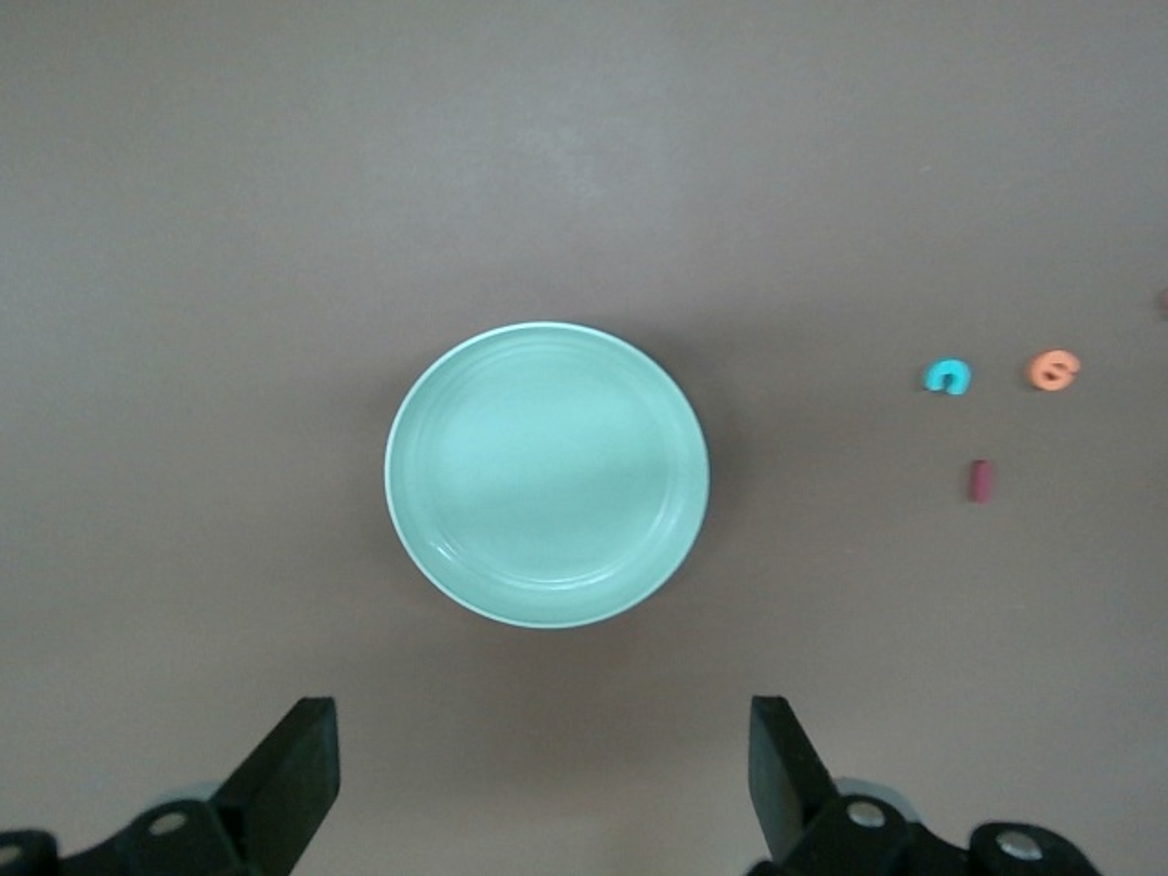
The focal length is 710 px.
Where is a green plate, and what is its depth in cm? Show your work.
Location: (550, 466)
Edges: (385, 475), (709, 475)
Apparent span = 709 - 385 = 324 px
Physical span ≈ 19.7 cm
Depth = focal length * physical span / apparent span = 710 * 19.7 / 324 = 43.2 cm
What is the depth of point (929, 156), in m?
0.41
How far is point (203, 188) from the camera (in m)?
0.40
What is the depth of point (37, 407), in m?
0.43
